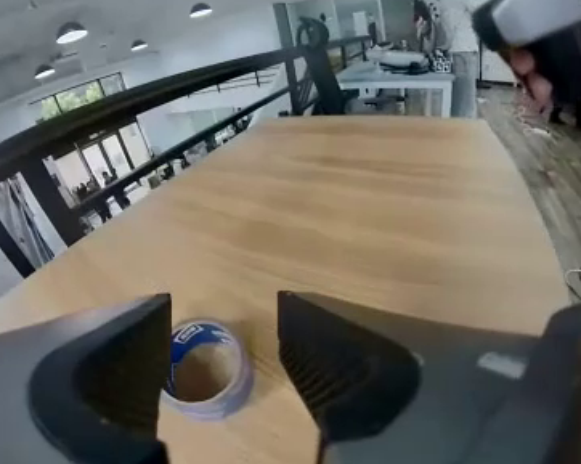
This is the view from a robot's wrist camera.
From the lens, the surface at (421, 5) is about 122.4 cm away.
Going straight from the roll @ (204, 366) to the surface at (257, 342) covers 6.5 cm.
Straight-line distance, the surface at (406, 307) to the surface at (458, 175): 34.3 cm.
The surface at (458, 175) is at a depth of 47.3 cm.
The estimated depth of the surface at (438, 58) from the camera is 135.1 cm.
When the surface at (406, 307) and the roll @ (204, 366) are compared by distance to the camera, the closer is the roll @ (204, 366).
